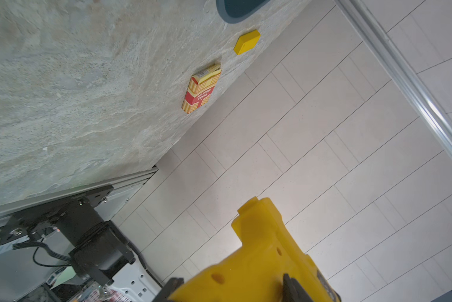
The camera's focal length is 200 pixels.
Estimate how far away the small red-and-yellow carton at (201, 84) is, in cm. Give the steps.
Real size ≈ 10.0 cm
Edges: (189, 113), (209, 67)
Apparent size = √((209 − 189)² + (113 − 67)²) = 50 px
Distance = focal length × real size ÷ apparent size = 200 × 10.0 ÷ 50 = 40.0 cm
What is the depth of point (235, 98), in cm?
63.3
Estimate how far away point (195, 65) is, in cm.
32.8
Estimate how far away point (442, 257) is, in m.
0.656
